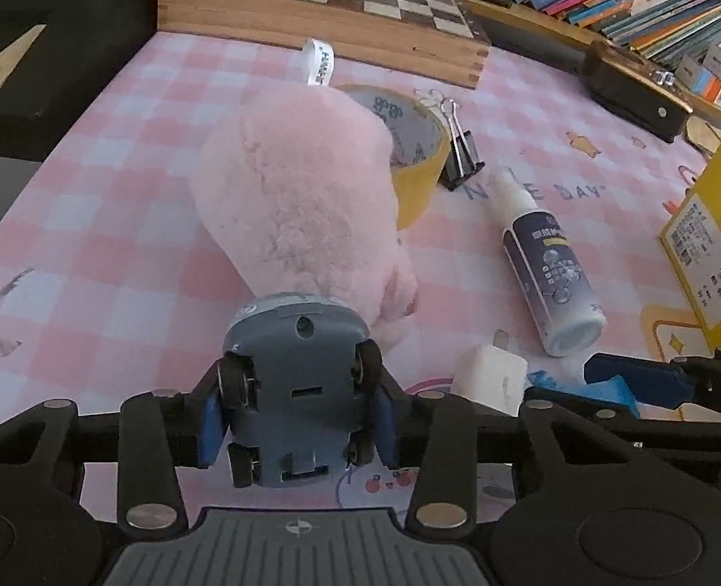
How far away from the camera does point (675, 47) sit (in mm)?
552

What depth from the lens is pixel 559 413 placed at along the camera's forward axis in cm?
9.6

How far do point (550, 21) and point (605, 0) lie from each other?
0.327ft

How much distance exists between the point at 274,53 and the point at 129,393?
30.3 cm

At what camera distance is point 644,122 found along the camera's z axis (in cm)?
46.4

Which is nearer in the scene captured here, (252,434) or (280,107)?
(252,434)

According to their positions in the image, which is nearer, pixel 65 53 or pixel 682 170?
pixel 65 53

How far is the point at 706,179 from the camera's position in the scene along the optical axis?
0.924 feet

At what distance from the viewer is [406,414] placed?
0.10 metres

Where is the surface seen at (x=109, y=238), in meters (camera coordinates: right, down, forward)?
(-0.118, -0.025, 0.212)

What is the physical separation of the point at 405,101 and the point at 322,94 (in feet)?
0.38

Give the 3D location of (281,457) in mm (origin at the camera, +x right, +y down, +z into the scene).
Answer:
(-21, 46, 130)

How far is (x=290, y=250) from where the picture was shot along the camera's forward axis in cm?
16.1

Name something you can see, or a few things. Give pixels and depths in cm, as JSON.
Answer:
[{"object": "pink plush pig", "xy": [301, 207], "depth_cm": 15.9}, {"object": "grey toy car", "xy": [298, 385], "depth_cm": 12.4}]

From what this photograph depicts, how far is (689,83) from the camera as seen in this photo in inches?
21.79

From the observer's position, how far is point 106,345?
0.586 ft

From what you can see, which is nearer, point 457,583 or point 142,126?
point 457,583

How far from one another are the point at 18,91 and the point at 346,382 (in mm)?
297
